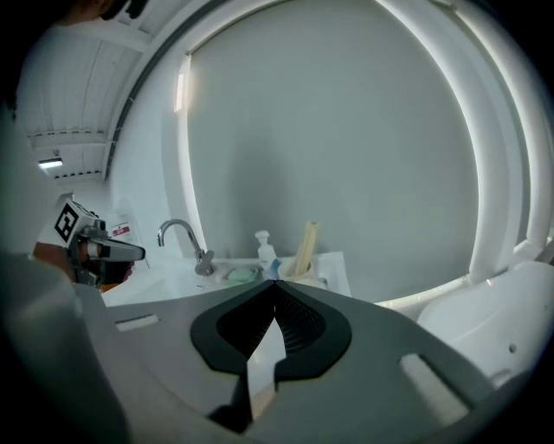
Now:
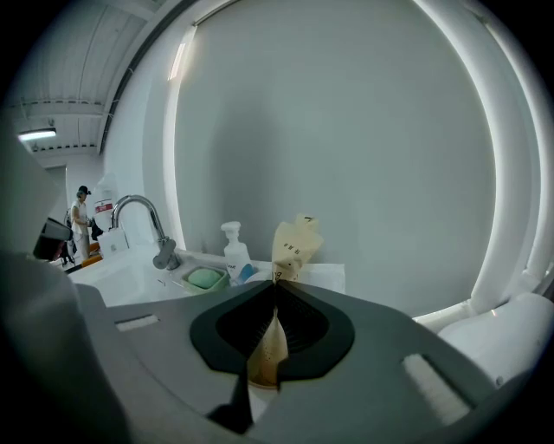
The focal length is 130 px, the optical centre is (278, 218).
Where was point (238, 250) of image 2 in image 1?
[268, 250]
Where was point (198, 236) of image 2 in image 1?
[223, 245]
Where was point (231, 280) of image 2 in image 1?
[264, 272]
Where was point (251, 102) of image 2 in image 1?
[257, 133]
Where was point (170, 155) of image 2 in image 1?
[188, 179]
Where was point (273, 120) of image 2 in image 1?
[277, 147]
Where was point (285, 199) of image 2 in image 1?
[294, 209]
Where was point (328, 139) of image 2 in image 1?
[322, 159]
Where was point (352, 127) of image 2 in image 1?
[339, 147]
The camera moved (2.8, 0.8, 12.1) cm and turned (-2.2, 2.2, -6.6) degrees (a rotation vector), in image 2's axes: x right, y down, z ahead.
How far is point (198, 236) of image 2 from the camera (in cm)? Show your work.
Match in image 1: (223, 245)
Lens distortion: too large to triangulate
Depth ≈ 57.0 cm
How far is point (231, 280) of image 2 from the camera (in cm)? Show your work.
Match in image 1: (264, 272)
Lens distortion: too large to triangulate
Depth ≈ 26.0 cm
